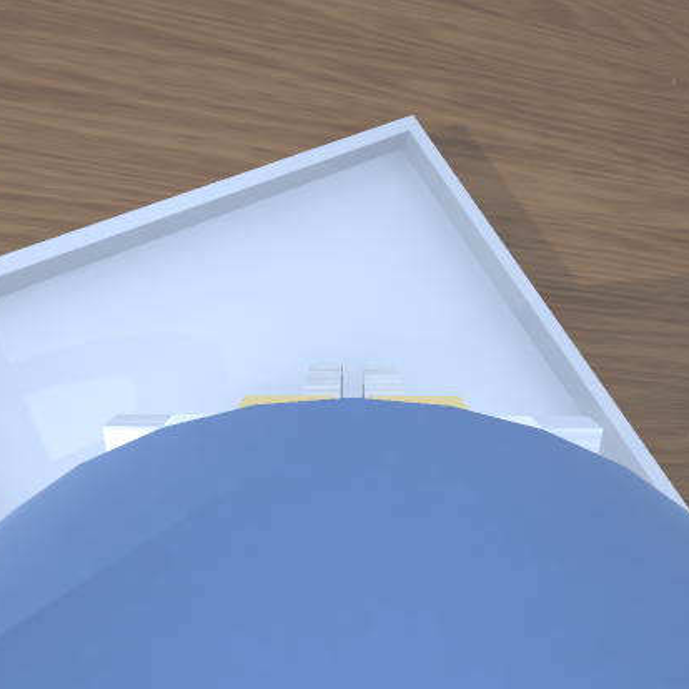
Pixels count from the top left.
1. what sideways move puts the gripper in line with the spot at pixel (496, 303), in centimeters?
5.5 to the right
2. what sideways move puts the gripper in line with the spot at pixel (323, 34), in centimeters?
1.3 to the left
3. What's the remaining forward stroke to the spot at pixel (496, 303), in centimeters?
3.7
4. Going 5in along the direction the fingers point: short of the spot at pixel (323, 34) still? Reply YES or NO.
NO
